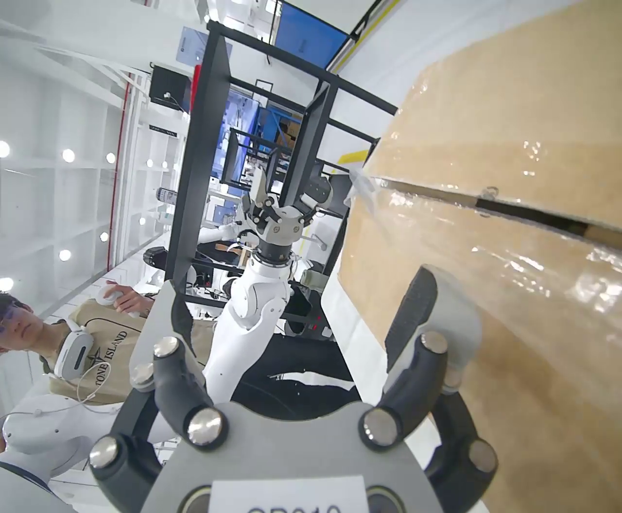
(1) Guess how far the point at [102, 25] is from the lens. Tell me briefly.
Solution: Depth: 2139 millimeters.
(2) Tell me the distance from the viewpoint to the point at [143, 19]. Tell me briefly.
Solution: The camera is 2183 millimeters from the point at [143, 19].
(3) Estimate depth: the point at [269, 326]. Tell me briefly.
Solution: The point at [269, 326] sits about 437 millimeters away.
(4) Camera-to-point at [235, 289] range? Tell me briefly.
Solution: Looks like 449 millimeters.
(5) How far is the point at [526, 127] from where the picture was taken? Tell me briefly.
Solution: Roughly 106 millimeters from the viewpoint.
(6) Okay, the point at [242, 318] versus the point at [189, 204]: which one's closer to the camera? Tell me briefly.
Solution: The point at [242, 318], it seems.
